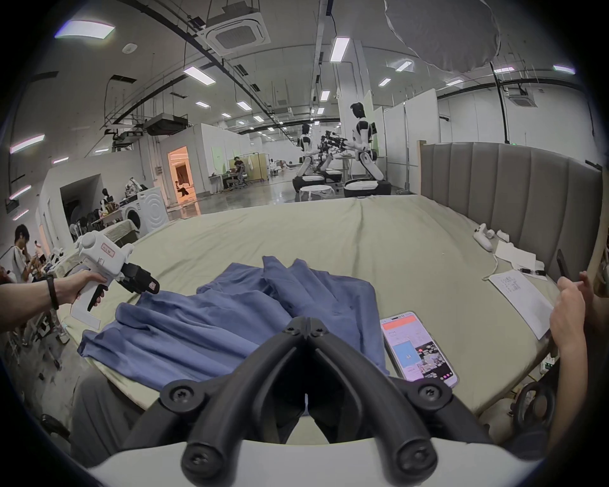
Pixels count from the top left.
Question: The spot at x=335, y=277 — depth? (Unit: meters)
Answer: 0.358

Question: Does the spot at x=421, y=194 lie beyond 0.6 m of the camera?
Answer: Yes.

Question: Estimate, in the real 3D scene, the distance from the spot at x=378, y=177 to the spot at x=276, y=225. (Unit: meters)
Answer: 2.310

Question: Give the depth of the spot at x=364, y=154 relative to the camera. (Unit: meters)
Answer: 2.346

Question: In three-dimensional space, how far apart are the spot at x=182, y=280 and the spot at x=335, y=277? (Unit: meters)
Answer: 0.411

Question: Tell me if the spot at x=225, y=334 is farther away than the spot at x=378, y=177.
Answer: No.

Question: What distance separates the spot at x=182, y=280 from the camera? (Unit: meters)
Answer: 0.426

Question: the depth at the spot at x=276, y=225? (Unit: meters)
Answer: 0.749

